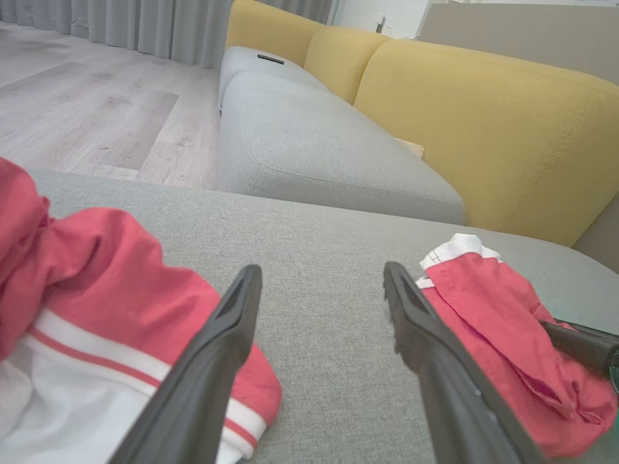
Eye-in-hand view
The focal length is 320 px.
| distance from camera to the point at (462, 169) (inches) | 33.5 |
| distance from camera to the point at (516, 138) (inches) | 28.0 |
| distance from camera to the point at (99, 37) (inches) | 114.3 |
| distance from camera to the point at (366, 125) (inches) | 40.8 |
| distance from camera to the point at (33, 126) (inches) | 47.0 |
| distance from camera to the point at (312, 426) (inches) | 6.5 |
